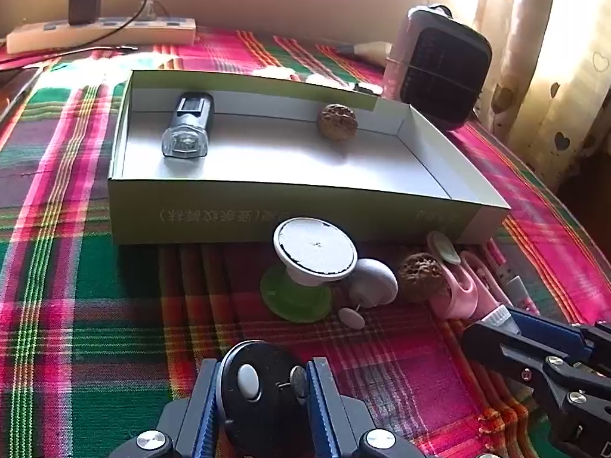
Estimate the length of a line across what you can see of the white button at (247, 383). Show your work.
Physical size ≈ 1.1 cm
Opposite edges: (245, 363), (250, 400)
Size in the image = √((250 − 245)² + (400 − 363)²) = 37 px
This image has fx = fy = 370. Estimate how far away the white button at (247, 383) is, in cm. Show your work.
Distance from the camera = focal length × physical size ÷ size in the image = 370 × 1.1 ÷ 37 = 11.0 cm
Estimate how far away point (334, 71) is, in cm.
44.0
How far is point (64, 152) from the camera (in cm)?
19.9
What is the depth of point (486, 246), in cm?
23.2
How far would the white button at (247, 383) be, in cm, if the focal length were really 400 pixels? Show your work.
Distance from the camera = focal length × physical size ÷ size in the image = 400 × 1.1 ÷ 37 = 11.9 cm
